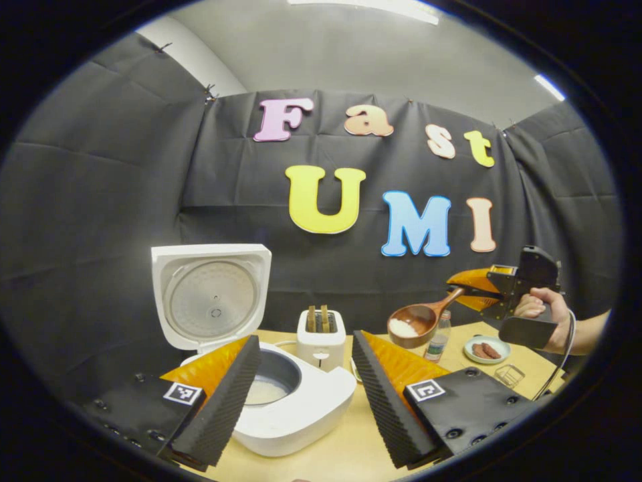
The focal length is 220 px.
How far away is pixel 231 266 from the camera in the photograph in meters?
0.386

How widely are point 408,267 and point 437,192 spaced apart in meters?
0.446

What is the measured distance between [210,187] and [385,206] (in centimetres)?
83.0

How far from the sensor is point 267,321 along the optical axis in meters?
0.892

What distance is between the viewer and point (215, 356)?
3.90 inches

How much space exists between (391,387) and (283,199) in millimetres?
916

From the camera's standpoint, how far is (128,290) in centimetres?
55.3

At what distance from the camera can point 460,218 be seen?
0.916 m

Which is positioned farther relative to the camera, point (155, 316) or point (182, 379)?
point (155, 316)

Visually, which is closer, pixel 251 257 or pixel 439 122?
pixel 251 257

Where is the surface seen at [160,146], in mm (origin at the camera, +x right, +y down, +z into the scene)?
(-712, -500, 670)

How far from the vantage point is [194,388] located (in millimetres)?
58

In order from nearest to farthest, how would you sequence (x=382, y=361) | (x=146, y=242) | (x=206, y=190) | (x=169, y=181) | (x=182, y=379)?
(x=182, y=379) → (x=382, y=361) → (x=146, y=242) → (x=169, y=181) → (x=206, y=190)

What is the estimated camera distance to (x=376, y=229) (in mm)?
925

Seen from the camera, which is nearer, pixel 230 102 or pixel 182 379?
pixel 182 379

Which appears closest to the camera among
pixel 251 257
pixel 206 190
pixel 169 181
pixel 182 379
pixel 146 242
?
pixel 182 379

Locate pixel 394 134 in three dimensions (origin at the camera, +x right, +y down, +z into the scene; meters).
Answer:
(0.394, -0.626, 0.932)

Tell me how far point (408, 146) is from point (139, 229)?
1.313 metres

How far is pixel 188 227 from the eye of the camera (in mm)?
886

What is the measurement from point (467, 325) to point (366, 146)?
115.2cm

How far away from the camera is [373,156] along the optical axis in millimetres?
933

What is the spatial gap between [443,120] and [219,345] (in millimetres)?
1571

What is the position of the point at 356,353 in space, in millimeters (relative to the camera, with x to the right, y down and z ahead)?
(27, 91, 132)
